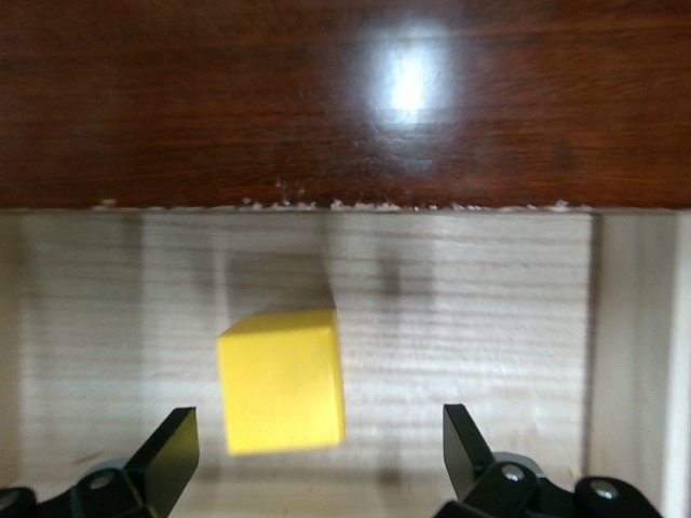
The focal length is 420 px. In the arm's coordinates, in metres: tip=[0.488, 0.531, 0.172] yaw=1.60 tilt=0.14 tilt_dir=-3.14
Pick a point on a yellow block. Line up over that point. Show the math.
Yellow block: pixel (281, 380)
Going straight down, the gripper lands at: (320, 412)
Offset right in the picture ≈ -0.015 m
Offset up in the picture ≈ 0.015 m
Picture right, in the arm's axes = (cos(yaw), sin(yaw)) = (cos(1.60), sin(1.60)) = (-0.029, 1.000)
Picture up, in the arm's axes = (-sin(yaw), cos(yaw)) = (-1.000, -0.029)
Move = offset right × picture right + offset up × picture up = -0.015 × (-0.029, 1.000) + 0.015 × (-1.000, -0.029) = (-0.015, -0.015) m
Goal = tip + move = (0.488, 0.531) + (-0.015, -0.015) = (0.473, 0.516) m
Distance to move = √((-0.015)² + (-0.015)²) = 0.021 m
Lined up before moving (within 0.02 m)? 0.021 ≥ 0.02, so no
